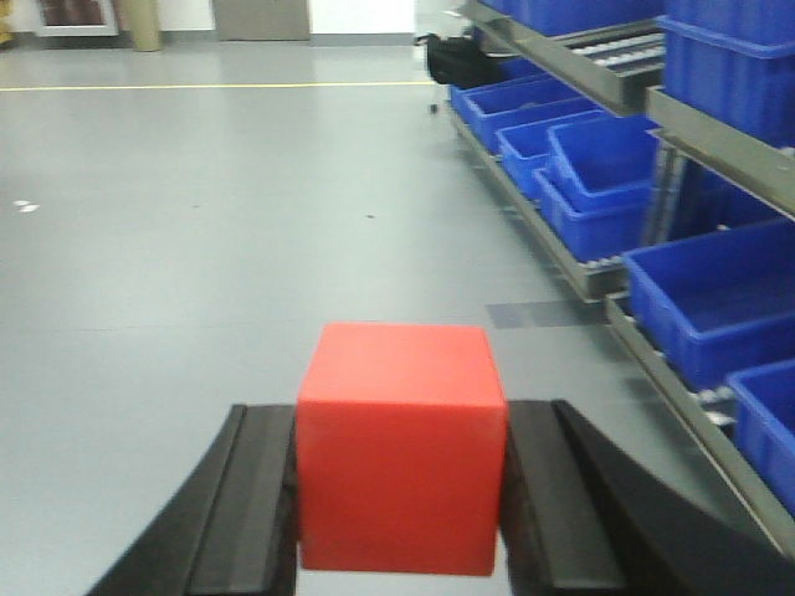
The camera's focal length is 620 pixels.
Does the red block measure less than 10 mm from side to side? (yes/no)
Answer: no
I need to know which is nearer the camera, the blue bin seen at (x=711, y=294) or the red block.
Answer: the red block
How much is the distance from the blue bin seen at (x=711, y=294) to the red block seen at (x=401, y=422)? No need to be exact.
Answer: roughly 1522 mm
